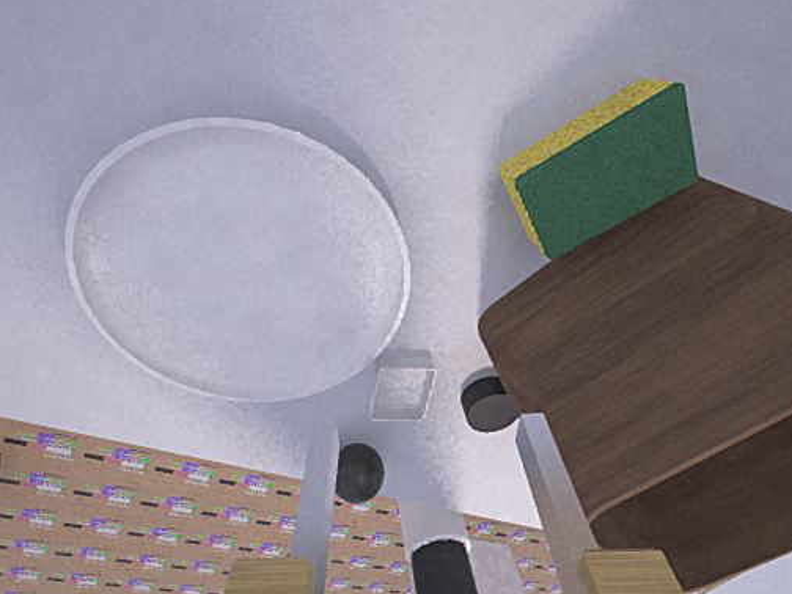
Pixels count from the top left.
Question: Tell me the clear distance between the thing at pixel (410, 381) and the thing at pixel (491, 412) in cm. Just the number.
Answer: 3.9

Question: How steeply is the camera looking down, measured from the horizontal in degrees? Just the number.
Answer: 55

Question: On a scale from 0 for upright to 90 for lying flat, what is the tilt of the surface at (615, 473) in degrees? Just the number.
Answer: 0

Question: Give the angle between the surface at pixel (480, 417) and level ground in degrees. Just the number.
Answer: 0

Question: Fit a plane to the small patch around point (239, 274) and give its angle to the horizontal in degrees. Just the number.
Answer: 0

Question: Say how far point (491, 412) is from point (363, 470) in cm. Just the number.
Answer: 13.6

